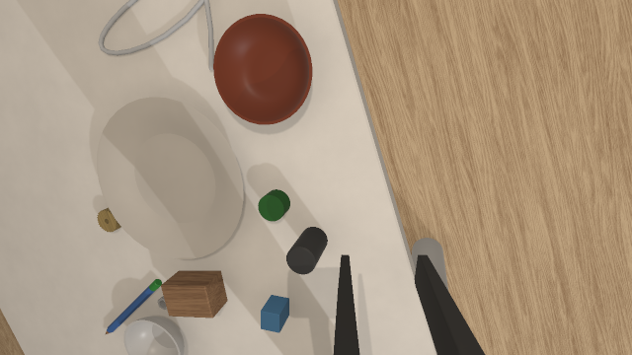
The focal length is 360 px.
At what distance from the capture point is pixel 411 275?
1.265 ft

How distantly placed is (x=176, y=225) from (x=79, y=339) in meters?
0.296

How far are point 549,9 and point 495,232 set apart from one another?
1.908ft

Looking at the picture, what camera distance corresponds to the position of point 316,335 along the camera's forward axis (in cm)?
43.9

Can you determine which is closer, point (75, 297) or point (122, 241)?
point (122, 241)

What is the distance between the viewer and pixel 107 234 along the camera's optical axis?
1.593 feet

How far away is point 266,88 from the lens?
369 millimetres

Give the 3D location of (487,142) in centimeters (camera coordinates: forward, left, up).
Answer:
(97.2, -45.9, 9.4)

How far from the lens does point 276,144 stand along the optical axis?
1.268ft

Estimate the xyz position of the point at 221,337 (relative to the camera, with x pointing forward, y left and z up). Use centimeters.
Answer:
(48.0, 12.5, -21.3)

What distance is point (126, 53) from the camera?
15.79 inches

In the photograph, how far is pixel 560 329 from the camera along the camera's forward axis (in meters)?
1.052

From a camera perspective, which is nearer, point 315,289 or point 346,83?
point 346,83

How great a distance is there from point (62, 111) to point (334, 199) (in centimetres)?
35.7

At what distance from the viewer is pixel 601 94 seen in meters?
0.876

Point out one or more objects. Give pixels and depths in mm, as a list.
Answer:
- plate (170, 177): 429 mm
- nut (161, 303): 485 mm
- block (275, 314): 405 mm
- cylinder (307, 250): 351 mm
- bowl (263, 69): 365 mm
- gear (108, 221): 468 mm

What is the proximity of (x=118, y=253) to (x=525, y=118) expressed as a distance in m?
0.956

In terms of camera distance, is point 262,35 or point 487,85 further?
point 487,85
